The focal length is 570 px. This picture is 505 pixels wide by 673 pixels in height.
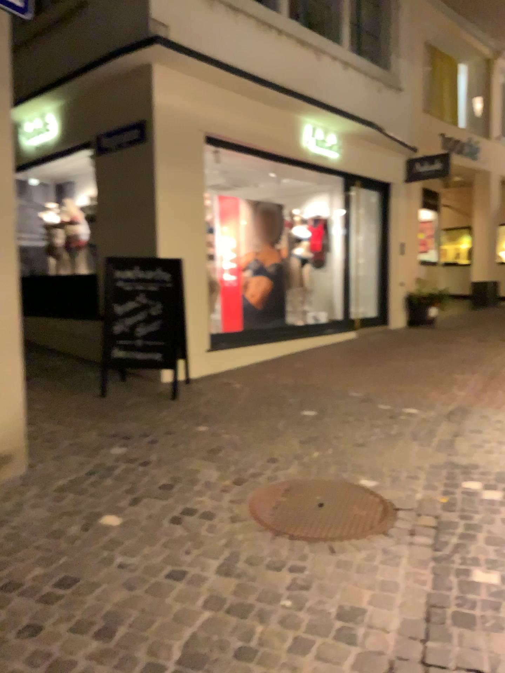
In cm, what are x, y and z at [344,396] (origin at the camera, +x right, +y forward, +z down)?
(80, 489, 59)

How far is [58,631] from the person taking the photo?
1.93m

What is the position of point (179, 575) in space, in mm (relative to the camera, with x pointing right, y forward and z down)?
(-289, 2258, 982)

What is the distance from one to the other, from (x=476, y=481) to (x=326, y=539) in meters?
1.06

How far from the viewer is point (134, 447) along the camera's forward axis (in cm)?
370

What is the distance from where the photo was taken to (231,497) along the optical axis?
2998 mm

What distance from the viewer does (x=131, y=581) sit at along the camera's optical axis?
87.4 inches

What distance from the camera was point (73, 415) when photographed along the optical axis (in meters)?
4.34

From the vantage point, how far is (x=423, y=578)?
222 centimetres

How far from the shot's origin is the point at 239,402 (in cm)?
473

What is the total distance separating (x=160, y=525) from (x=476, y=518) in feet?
4.89

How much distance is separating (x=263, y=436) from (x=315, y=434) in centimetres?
38

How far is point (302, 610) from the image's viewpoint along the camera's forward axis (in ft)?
6.66

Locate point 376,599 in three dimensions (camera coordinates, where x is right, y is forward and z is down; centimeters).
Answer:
(46, 209, 100)

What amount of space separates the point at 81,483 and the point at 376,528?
1600 millimetres

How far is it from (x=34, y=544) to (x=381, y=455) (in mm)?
2089

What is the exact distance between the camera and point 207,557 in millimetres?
2400
